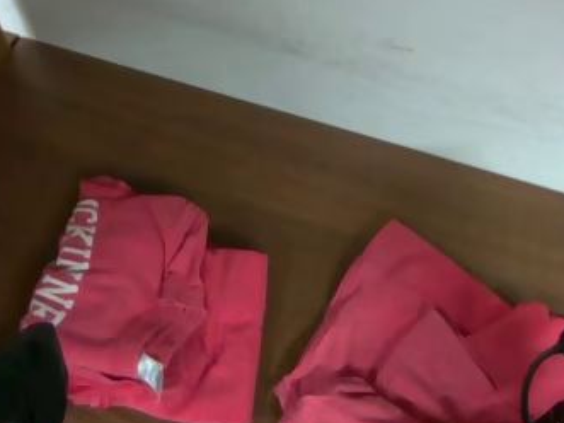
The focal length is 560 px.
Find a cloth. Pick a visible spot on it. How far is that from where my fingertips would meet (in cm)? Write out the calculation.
Where the fingertips would meet: at (331, 350), depth ≈ 9.5 cm
Cloth: at (149, 297), depth ≈ 55.5 cm
Forward = object depth - fingertip depth = 55.5 - 9.5 = 46.0 cm
Right of the fingertips ≈ -18.9 cm
Down from the fingertips ≈ 11.0 cm
Straight-line distance = √(forward² + right² + down²) = √(46.0² + (-18.9)² + 11.0²) = 50.9 cm
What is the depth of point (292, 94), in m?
0.736
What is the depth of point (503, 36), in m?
0.577
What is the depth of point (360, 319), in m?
0.595
